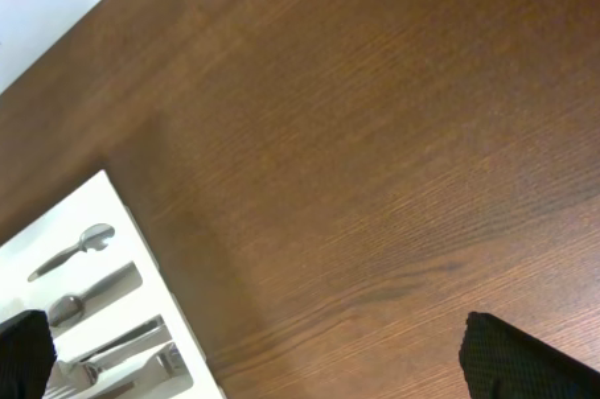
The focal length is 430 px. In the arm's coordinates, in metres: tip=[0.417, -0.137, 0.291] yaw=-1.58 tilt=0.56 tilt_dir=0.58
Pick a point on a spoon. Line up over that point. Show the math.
Spoon: at (95, 237)
Spot straight below the gripper: (364, 225)
Offset right in the picture ≈ -0.283 m
Offset up in the picture ≈ -0.024 m
Picture right, in the arm's axes = (cos(yaw), sin(yaw)) = (cos(-1.58), sin(-1.58)) = (-0.009, -1.000)
Picture up, in the arm's axes = (-sin(yaw), cos(yaw)) = (1.000, -0.009)
Move = offset right × picture right + offset up × picture up = -0.283 × (-0.009, -1.000) + (-0.024) × (1.000, -0.009) = (-0.021, 0.283) m
Target = tip + move = (0.417, -0.137) + (-0.021, 0.283) = (0.396, 0.146) m
Distance to move = √((-0.021)² + 0.283²) = 0.284 m
Lined up before moving (within 0.02 m)? 0.284 ≥ 0.02, so no
